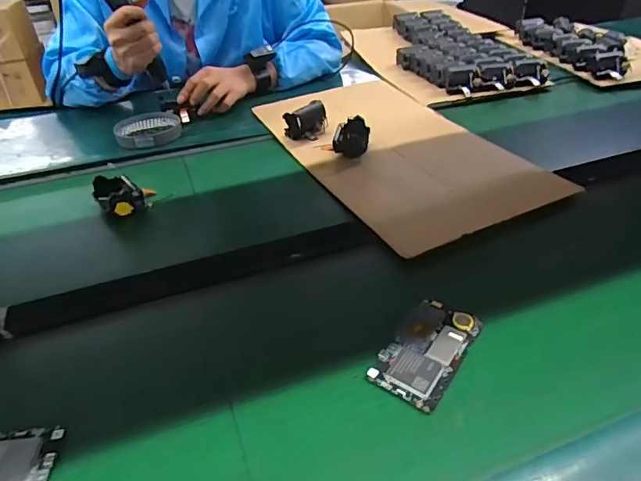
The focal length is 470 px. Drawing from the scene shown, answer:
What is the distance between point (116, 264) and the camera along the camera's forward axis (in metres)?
0.76

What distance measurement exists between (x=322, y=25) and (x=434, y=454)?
0.94 metres

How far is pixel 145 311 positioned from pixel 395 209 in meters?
0.36

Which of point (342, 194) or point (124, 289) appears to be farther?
point (342, 194)

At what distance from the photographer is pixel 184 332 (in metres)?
0.65

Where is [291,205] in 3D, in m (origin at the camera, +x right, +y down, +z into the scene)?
(-0.060, -0.073, 0.981)

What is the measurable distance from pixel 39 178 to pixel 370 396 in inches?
25.35

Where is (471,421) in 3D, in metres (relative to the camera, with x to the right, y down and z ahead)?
(0.124, 0.148, 0.383)

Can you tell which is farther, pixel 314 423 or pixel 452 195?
pixel 452 195

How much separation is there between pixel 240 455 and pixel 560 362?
0.30 m

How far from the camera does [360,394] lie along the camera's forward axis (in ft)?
1.34

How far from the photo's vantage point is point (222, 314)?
0.67m

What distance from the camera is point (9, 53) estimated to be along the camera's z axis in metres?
2.21

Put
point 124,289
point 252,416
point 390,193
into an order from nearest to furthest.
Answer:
point 252,416 < point 124,289 < point 390,193

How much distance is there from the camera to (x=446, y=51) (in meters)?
1.06

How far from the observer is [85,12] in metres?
0.95

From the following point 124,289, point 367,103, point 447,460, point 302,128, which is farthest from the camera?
point 367,103

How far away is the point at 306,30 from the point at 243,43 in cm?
14.4

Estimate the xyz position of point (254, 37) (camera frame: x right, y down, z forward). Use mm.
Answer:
(-149, -457, 1055)

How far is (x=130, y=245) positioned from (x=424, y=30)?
92.7 centimetres

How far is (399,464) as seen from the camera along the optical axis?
1.175ft

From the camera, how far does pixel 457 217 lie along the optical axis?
0.60 meters

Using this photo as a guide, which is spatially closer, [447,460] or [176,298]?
[447,460]
